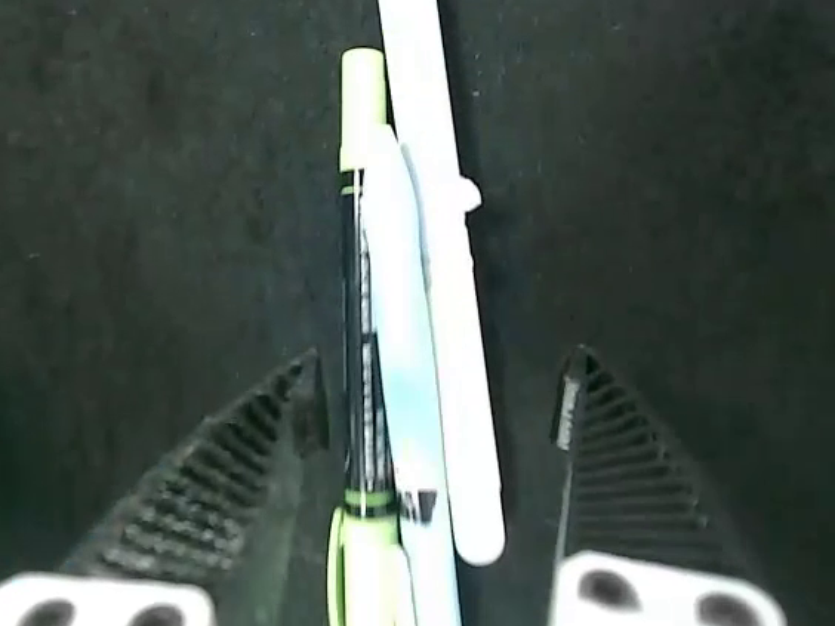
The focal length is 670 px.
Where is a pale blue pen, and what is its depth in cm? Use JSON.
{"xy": [394, 311], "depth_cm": 13.9}
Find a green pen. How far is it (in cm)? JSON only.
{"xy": [361, 104], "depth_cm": 14.5}
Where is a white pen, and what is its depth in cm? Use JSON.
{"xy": [428, 162], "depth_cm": 14.4}
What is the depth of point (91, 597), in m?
0.076
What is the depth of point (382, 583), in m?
0.145
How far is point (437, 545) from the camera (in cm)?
14.4
